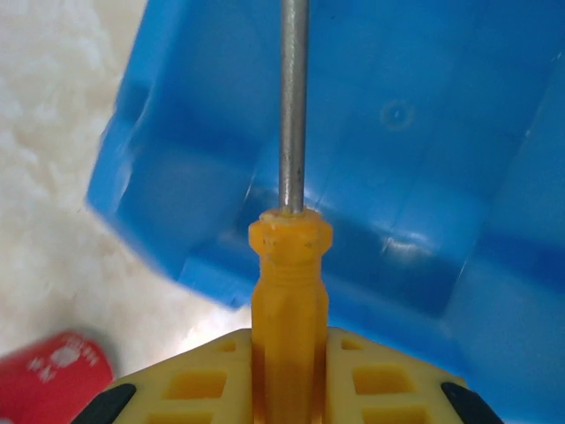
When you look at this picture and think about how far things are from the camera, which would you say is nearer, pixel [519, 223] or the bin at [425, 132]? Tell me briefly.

It looks like pixel [519, 223] is nearer.

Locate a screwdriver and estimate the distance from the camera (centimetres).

[288, 265], 7 cm

